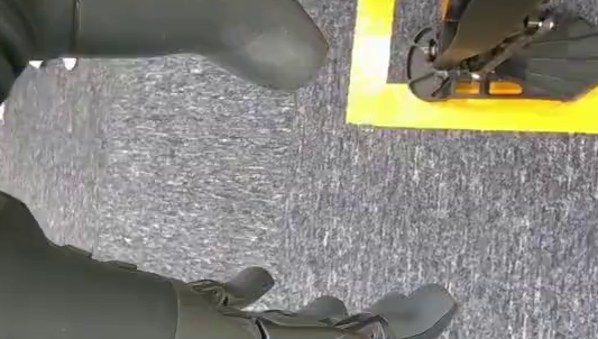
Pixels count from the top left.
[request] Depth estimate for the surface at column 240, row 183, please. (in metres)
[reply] 0.823m
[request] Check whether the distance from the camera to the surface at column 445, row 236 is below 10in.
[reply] No
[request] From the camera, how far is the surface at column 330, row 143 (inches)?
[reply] 28.5in
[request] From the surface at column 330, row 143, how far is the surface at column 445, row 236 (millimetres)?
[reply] 219mm
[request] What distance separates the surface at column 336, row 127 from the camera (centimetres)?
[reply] 71.7cm
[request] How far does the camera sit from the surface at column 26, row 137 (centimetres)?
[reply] 125.5cm
